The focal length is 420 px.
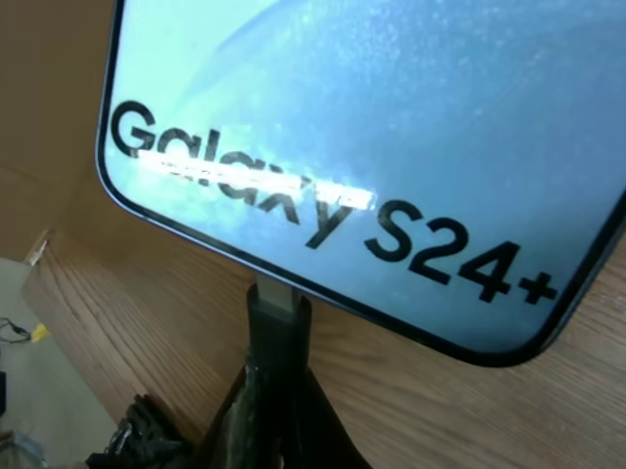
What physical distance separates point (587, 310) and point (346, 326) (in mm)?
209

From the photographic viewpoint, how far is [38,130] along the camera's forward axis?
662 millimetres

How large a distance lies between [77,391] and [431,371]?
1.83 meters

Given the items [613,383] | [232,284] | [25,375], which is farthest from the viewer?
[25,375]

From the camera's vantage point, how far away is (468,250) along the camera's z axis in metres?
0.05

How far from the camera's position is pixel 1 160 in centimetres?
63.8

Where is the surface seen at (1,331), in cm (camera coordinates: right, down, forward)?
(-165.9, 51.9, 214.7)

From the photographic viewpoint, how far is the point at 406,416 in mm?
386

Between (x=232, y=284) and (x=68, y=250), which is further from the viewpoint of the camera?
(x=68, y=250)

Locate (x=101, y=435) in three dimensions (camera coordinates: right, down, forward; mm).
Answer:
(-827, 787, 1596)

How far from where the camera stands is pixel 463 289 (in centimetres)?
5.4

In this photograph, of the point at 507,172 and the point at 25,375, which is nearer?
the point at 507,172

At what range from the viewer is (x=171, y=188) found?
2.47 inches

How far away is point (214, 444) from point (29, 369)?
239.1 cm

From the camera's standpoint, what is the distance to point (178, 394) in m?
0.51

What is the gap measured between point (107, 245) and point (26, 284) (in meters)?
0.22

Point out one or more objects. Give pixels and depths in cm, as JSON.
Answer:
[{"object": "rigid charger plug", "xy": [278, 319], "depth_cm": 8.1}]

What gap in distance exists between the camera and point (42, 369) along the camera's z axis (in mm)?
1890
